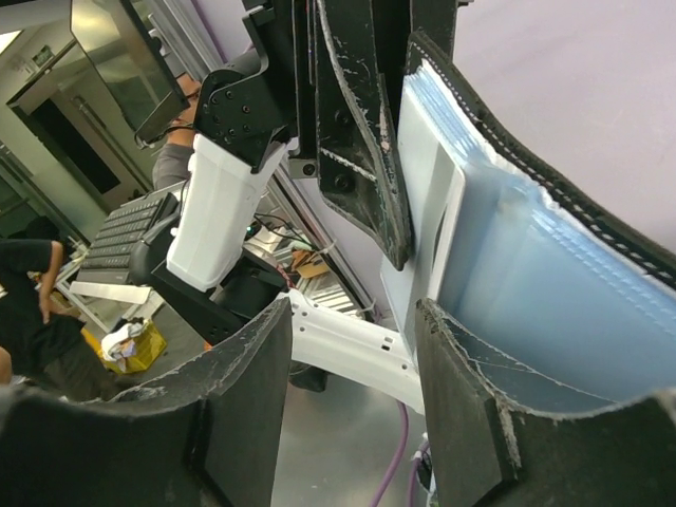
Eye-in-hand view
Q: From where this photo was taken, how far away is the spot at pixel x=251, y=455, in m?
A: 0.088
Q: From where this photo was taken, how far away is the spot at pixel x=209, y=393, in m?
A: 0.075
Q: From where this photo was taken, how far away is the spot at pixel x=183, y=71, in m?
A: 0.668
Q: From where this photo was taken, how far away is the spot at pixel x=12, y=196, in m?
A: 4.706
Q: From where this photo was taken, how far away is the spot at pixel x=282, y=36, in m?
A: 0.282
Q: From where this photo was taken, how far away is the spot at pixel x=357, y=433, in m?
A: 0.651
